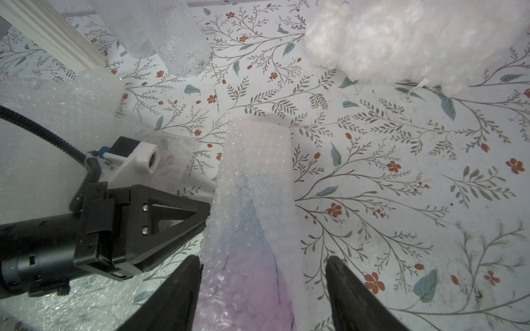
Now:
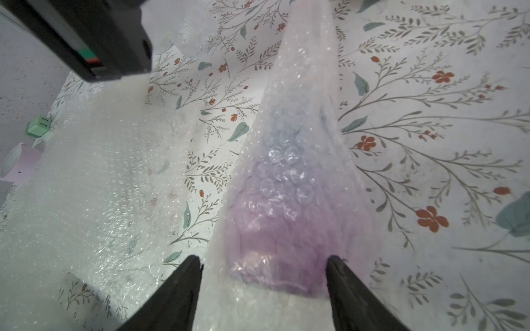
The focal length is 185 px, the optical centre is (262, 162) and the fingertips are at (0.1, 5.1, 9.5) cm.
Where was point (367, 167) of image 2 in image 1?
[333, 231]
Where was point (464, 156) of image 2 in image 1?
[400, 235]
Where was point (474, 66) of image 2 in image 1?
[414, 164]
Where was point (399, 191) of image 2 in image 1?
[354, 257]
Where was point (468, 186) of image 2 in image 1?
[400, 260]
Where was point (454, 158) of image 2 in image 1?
[393, 235]
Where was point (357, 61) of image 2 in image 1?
[334, 133]
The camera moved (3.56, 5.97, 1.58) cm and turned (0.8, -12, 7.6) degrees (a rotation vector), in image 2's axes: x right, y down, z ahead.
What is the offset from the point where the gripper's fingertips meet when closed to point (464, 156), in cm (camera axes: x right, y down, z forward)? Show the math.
In image 1: (400, 235)
Lens distortion: small, but non-square pixels can throw off triangulation
Depth ≈ 15.2 cm
Right of the camera = (x - centre x) × depth / focal length = (464 - 262) × 15.2 / 185 = 16.6 cm
Down from the camera = (y - centre y) × depth / focal length = (156 - 162) × 15.2 / 185 = -0.5 cm
Offset = (right, down, depth) - fingertips = (16.6, -0.5, 15.2) - (0.1, 5.1, 9.5) = (16.5, -5.6, 5.7) cm
Between the fingers? no
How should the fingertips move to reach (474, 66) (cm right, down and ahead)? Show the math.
In image 1: (414, 164)
Lens distortion: small, but non-square pixels can throw off triangulation
Depth ≈ 17.0 cm
Right of the camera ≈ 19.6 cm
Down from the camera ≈ -8.3 cm
Offset = (right, down, depth) - fingertips = (19.6, -8.3, 17.0) - (0.1, 5.1, 9.5) = (19.5, -13.4, 7.5) cm
Between the fingers? no
